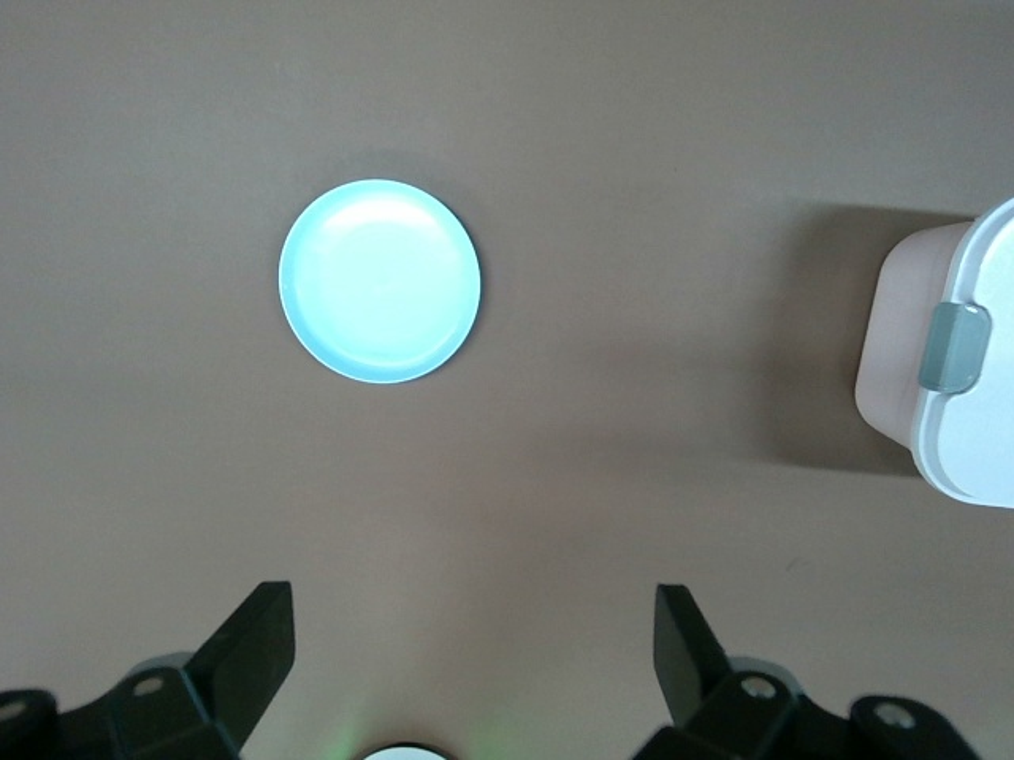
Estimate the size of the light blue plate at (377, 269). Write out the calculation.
Actual size ≈ 18.5 cm
Edge pixels: (379, 181), (379, 382)
Apparent size = 382 − 181 = 201 px
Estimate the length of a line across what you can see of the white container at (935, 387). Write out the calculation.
Actual size ≈ 21.4 cm
Edge pixels: (934, 228), (934, 486)
Apparent size = 486 − 228 = 258 px
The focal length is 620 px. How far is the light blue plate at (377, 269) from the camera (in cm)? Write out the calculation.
Distance = focal length × actual size / apparent size = 620 × 18.5 / 201 = 57.1 cm
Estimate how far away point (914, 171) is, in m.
0.563
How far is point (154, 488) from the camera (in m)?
0.623
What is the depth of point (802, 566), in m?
0.645
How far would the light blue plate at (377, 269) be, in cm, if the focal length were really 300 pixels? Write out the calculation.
Distance = focal length × actual size / apparent size = 300 × 18.5 / 201 = 27.6 cm
